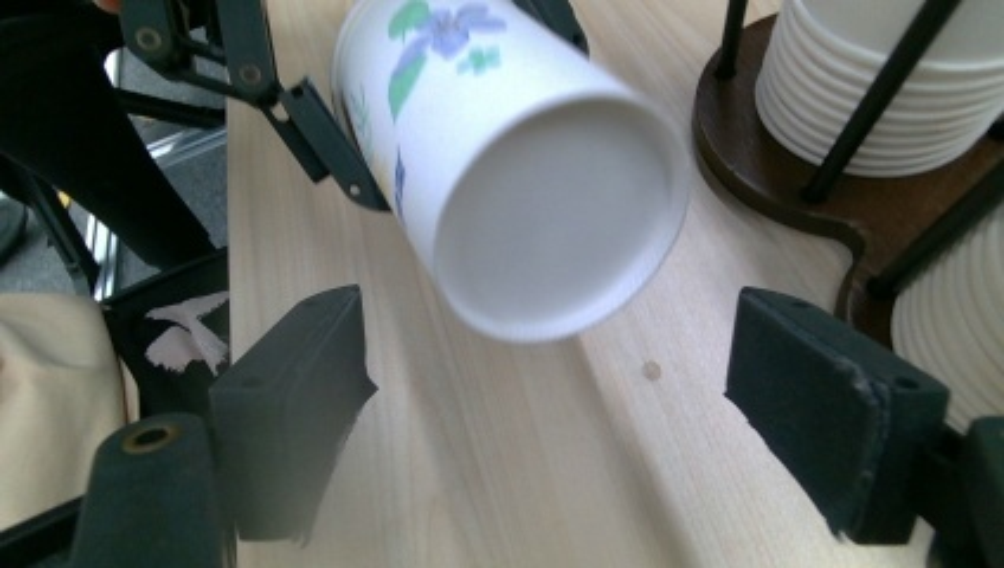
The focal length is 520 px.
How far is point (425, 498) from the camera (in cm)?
16.8
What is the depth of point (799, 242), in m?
0.178
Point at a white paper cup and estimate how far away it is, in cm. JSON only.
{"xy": [529, 162], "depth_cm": 9.0}
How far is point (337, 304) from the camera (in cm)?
8.6
